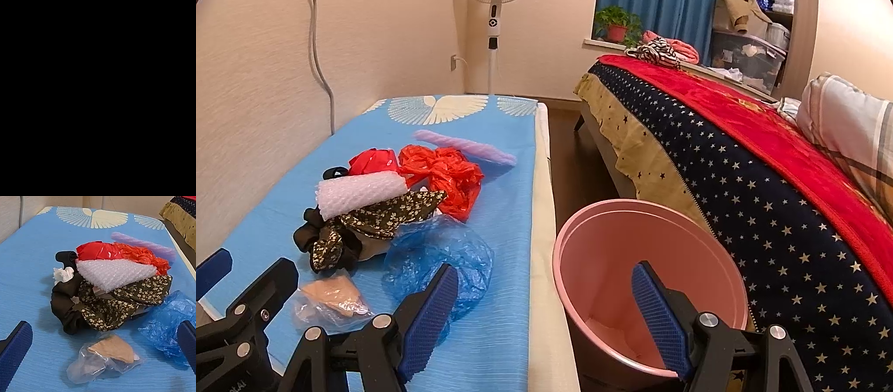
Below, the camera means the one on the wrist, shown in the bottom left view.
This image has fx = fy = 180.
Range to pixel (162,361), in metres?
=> It's 0.207 metres away.
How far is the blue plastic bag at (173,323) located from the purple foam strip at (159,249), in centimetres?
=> approx 17.6 centimetres
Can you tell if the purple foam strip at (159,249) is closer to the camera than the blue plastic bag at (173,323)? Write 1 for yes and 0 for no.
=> 0
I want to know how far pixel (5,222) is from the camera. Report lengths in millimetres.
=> 411 millimetres or so.
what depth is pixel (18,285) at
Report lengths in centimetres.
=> Approximately 29.6 centimetres.
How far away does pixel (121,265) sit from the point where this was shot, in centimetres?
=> Somewhere near 22.9 centimetres.
